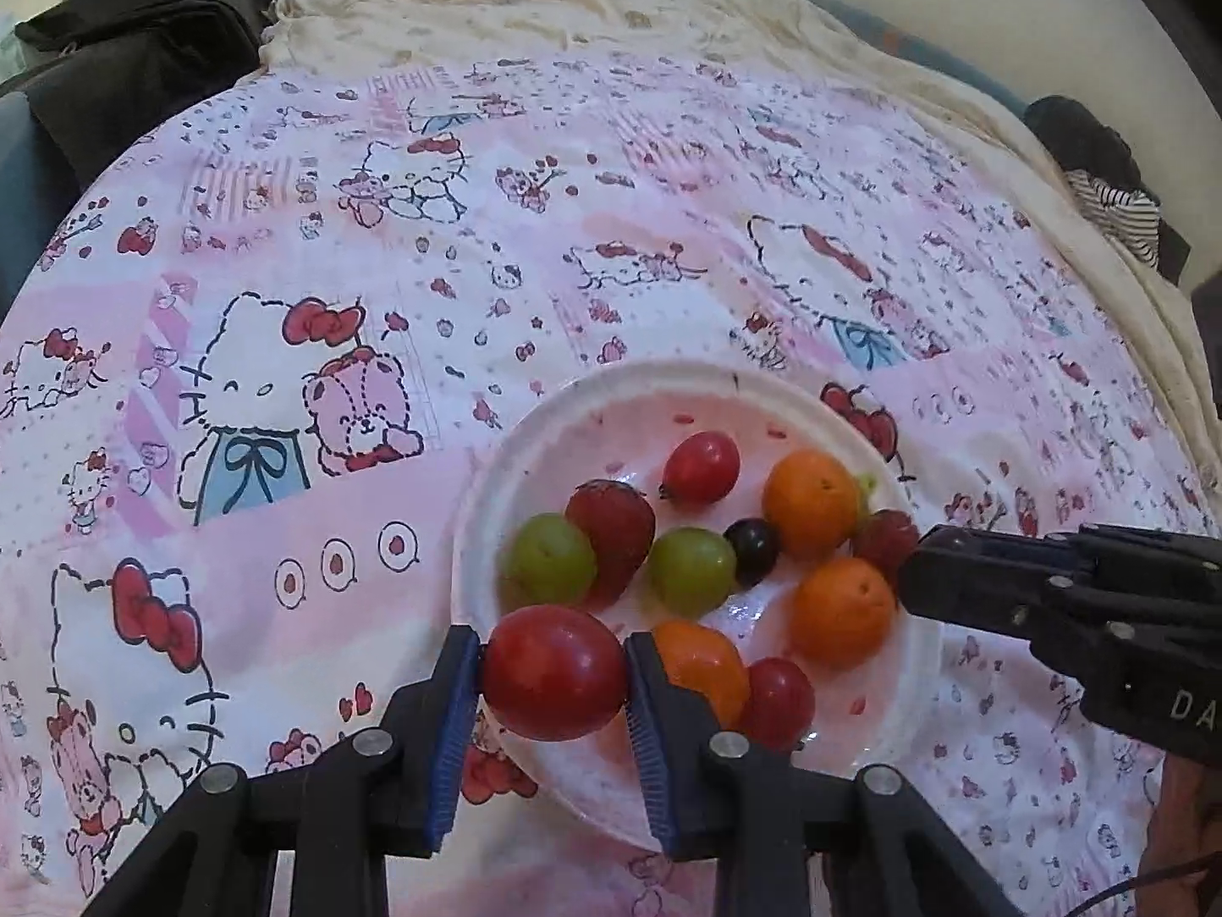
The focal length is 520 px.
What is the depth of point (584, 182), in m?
0.31
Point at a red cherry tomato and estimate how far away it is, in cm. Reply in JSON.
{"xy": [552, 678], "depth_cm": 10.3}
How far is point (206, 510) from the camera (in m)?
0.17
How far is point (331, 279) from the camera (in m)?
0.24
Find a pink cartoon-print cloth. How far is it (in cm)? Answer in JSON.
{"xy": [246, 388], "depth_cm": 20.1}
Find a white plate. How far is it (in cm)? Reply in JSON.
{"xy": [622, 418], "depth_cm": 21.4}
